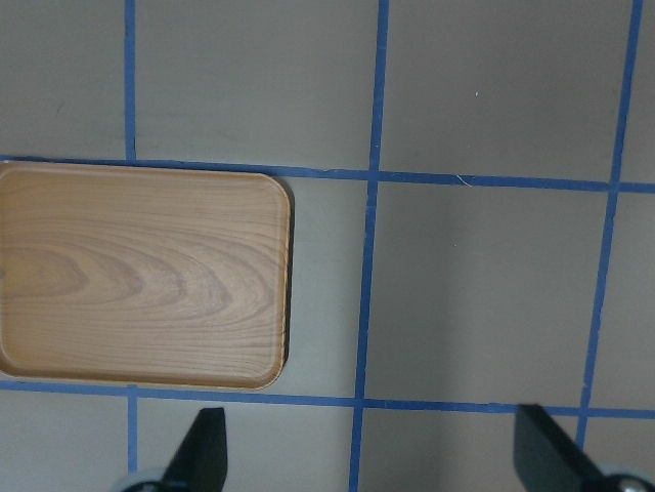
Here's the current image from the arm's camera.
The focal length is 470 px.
I want to know how far the spot at pixel (428, 131) is from the camera. Measure in inches. Answer in JSON. Answer: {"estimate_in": 18.6}
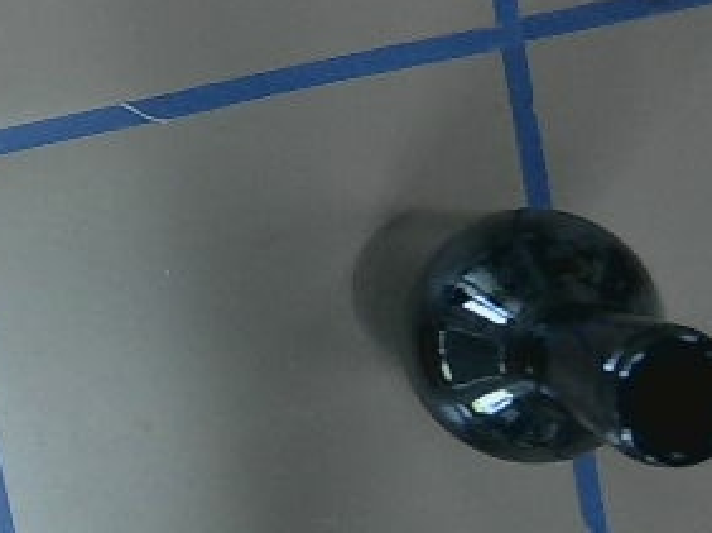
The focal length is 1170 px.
I want to know how far the spot at pixel (256, 109) is from the camera. Measure in inches. Answer in JSON. Answer: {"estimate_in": 18.7}
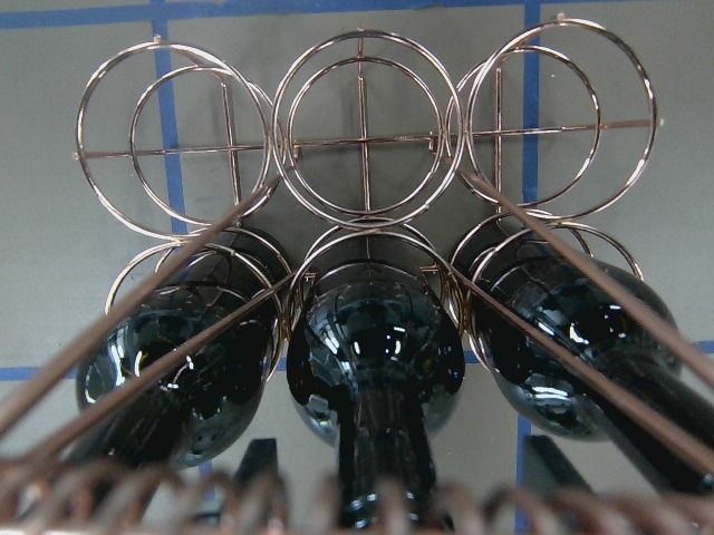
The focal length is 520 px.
I want to know how far the spot at pixel (3, 333) is from the camera. Measure in inches. Answer in JSON. Answer: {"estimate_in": 14.5}
